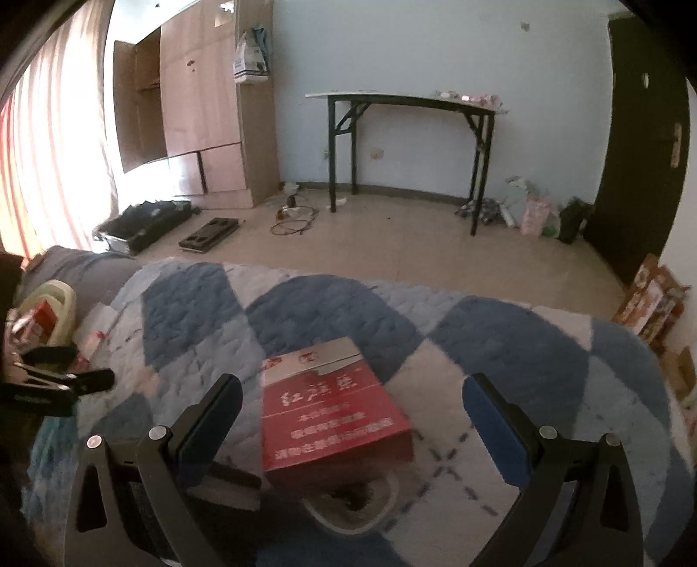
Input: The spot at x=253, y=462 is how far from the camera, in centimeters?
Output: Close to 12.8 centimeters.
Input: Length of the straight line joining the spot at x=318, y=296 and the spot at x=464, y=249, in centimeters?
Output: That's roughly 117.6 centimeters.
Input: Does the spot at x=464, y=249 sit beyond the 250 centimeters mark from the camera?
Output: no
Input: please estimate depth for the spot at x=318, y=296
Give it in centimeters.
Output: The camera is 23.0 centimeters from the spot at x=318, y=296.
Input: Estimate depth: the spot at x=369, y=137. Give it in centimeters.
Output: Its depth is about 154.6 centimeters.
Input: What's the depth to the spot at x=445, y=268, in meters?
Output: The spot at x=445, y=268 sits about 1.109 meters away.
